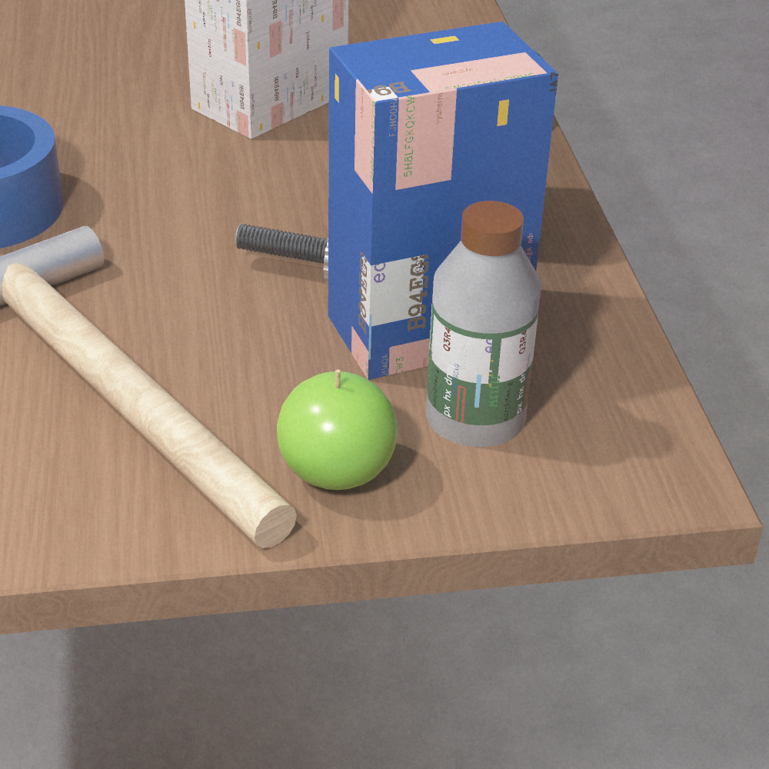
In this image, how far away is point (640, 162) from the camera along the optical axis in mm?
2326

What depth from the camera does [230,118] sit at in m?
1.01

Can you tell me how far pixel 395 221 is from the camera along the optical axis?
29.23 inches

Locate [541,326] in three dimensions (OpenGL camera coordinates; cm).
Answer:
(9.2, 3.4, -84.6)

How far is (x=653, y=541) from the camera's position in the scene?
2.349ft

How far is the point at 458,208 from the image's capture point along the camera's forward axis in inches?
29.65

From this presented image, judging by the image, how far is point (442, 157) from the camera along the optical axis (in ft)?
2.39

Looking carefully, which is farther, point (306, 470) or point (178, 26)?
point (178, 26)

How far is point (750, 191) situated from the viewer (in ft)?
7.43

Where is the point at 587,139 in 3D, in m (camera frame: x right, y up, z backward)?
(0.335, 0.405, -2.381)

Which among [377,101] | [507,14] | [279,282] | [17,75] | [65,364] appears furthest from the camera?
[507,14]

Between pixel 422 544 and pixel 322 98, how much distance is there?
0.45 m

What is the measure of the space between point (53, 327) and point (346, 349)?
6.45 inches

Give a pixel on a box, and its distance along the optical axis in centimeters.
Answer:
[423, 171], 73.0 centimeters

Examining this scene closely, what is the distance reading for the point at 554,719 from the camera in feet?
4.74

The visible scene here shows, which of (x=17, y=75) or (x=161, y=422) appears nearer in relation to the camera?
(x=161, y=422)

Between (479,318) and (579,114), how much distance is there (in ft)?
5.96

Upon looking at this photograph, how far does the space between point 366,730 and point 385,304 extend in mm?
761
